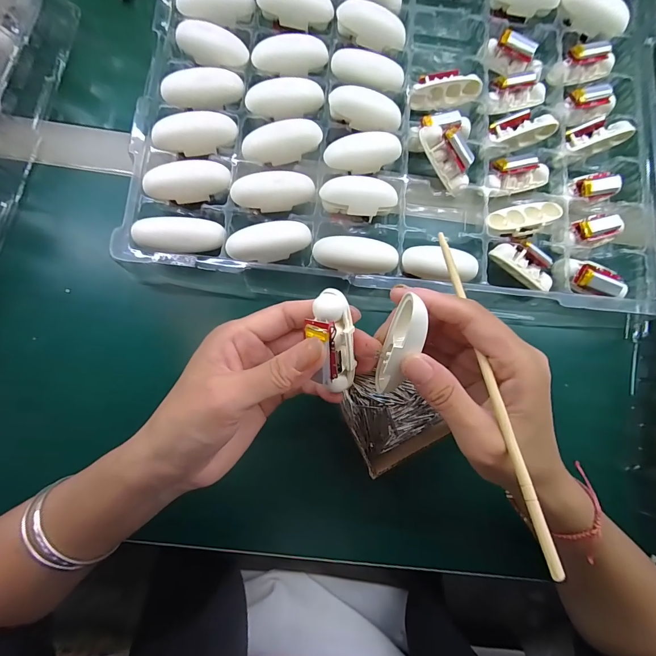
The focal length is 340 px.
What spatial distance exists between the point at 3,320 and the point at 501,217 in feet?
1.467

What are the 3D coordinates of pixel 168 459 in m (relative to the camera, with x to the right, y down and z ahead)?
(-0.085, 0.070, 0.180)

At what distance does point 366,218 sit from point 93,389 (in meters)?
0.368

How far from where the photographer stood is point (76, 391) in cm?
38.2

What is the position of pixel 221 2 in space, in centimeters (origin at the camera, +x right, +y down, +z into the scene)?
(-9.3, -28.4, 29.6)

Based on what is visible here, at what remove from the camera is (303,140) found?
0.286m

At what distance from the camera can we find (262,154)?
0.286 meters

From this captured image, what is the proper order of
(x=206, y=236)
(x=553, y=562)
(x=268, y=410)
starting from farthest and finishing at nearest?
(x=206, y=236), (x=268, y=410), (x=553, y=562)

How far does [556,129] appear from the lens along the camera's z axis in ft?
1.008

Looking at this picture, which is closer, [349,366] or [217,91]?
[349,366]

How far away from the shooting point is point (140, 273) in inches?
11.46

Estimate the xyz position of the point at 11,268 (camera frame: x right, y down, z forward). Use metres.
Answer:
(-0.279, -0.052, 0.299)

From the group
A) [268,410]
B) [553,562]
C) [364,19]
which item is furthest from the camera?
[364,19]

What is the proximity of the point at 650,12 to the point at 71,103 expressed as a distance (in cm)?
56.7

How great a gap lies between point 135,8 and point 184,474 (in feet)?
1.423

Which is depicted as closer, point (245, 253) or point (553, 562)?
point (553, 562)

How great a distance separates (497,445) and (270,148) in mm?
273

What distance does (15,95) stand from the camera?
0.304 meters

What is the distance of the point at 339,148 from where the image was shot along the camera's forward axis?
0.930 feet

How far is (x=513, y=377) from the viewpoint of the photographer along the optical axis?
0.582 ft

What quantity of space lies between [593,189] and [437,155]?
142 mm

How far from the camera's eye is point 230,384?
0.173 m

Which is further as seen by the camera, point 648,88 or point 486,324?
point 648,88
